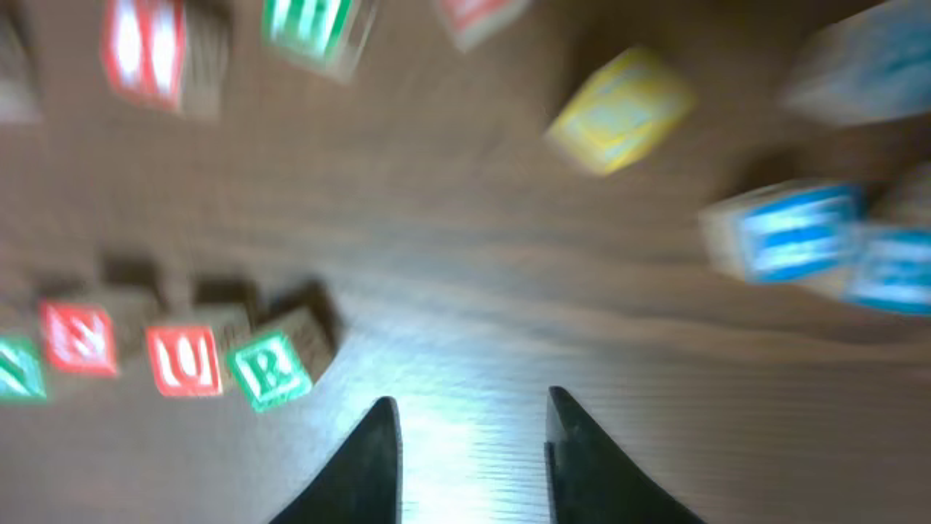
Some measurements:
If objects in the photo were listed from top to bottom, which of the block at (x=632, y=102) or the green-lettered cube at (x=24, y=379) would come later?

The green-lettered cube

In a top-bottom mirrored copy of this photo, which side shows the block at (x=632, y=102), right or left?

Right

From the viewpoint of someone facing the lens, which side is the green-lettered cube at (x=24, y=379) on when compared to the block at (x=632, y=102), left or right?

Right

